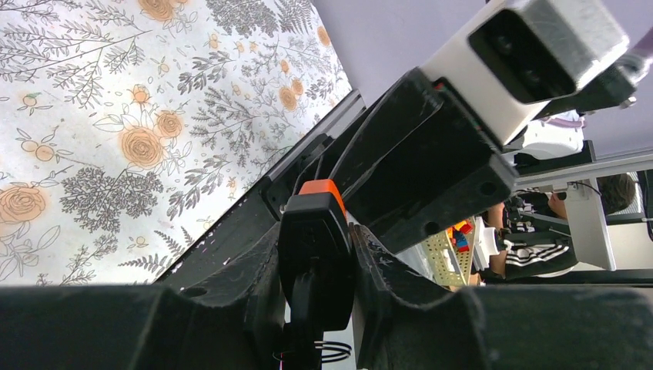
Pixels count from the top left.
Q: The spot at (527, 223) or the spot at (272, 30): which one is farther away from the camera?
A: My answer is the spot at (527, 223).
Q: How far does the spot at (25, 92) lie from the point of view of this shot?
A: 10.1 in or so.
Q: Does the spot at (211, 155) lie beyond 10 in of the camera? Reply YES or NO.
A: YES.
